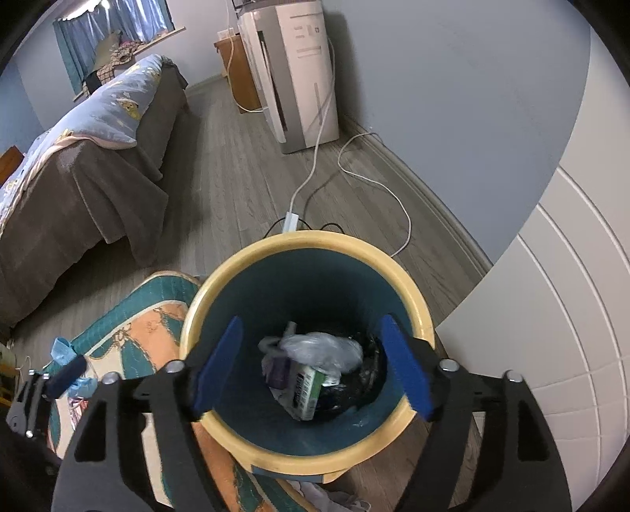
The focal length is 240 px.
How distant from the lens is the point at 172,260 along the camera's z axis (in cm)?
65.5

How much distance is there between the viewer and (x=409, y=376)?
0.08 metres

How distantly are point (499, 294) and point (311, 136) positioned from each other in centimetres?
80.7

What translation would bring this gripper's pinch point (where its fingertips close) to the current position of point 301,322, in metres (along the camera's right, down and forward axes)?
(-0.020, 0.082, 0.302)

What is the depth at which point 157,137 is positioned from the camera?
850 mm

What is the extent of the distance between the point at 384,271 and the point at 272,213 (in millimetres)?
503

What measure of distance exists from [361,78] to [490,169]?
1.646 ft

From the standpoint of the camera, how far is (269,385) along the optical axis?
0.36 meters

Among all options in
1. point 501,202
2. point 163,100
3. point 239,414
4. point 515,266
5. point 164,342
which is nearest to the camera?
point 515,266

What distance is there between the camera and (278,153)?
0.87 metres

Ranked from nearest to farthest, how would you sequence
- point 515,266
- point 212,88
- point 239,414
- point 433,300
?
point 515,266 → point 239,414 → point 433,300 → point 212,88

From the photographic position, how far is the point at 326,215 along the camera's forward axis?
65.2 cm

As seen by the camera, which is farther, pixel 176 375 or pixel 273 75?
pixel 273 75

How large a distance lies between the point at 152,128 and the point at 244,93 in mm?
592

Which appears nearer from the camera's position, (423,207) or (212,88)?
(423,207)

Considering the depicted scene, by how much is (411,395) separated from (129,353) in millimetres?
355

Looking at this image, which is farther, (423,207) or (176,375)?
(423,207)

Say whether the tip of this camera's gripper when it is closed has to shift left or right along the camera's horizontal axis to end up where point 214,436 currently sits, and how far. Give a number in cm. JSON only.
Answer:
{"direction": "left", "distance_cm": 9.3}

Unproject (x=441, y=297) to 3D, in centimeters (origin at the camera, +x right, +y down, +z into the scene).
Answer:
(28.5, 8.6, 47.4)

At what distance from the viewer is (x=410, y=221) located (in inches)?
23.43

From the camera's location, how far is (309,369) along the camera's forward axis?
34.3cm

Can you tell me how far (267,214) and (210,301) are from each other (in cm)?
46.7

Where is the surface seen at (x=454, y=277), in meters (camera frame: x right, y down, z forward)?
(0.331, 0.044, 0.491)

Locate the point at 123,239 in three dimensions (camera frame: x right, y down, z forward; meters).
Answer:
(-0.760, -0.074, 0.761)

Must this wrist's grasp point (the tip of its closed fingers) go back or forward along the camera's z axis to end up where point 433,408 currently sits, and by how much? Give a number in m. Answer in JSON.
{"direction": "back", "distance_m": 0.073}

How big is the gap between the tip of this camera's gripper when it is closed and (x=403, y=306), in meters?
0.14

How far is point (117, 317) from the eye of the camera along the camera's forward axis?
10.92 inches
